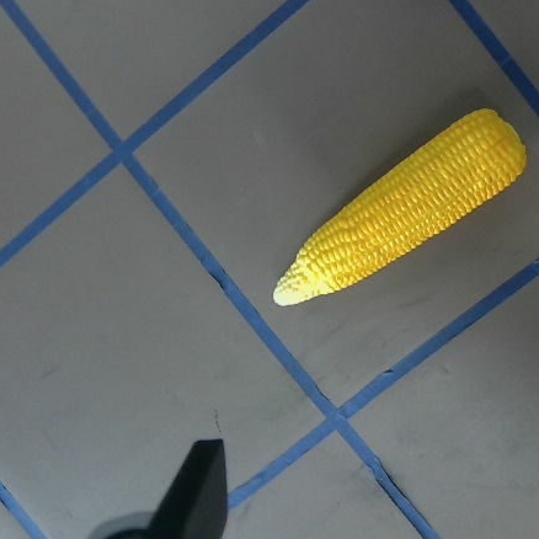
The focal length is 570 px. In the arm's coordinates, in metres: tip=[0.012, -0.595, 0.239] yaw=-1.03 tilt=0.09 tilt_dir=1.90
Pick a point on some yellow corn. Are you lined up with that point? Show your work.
Yellow corn: pixel (454, 172)
Spot straight below the gripper: (399, 299)
Gap right in the image: about 0.033 m
Gap up in the image: about 0.085 m
Image right, in the arm's axes = (cos(yaw), sin(yaw)) = (cos(-1.03), sin(-1.03)) = (0.515, -0.857)
Image up, in the arm's axes = (-sin(yaw), cos(yaw)) = (0.857, 0.515)
Move = gap right * image right + gap up * image up = 0.033 * (0.515, -0.857) + 0.085 * (0.857, 0.515) = (0.090, 0.015) m
Goal = tip + move = (0.012, -0.595) + (0.090, 0.015) = (0.102, -0.580) m
Distance to move = sqrt(0.090^2 + 0.015^2) = 0.091 m
Lined up (within 0.02 m)? 0.091 >= 0.02, so no
